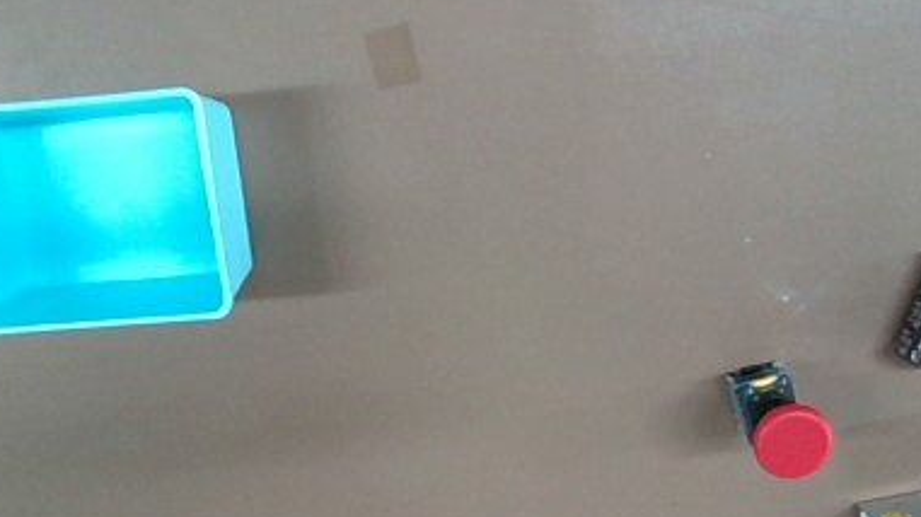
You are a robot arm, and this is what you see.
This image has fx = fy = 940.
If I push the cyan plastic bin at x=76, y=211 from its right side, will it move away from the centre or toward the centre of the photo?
away from the centre
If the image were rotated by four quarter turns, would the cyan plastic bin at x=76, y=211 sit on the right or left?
left
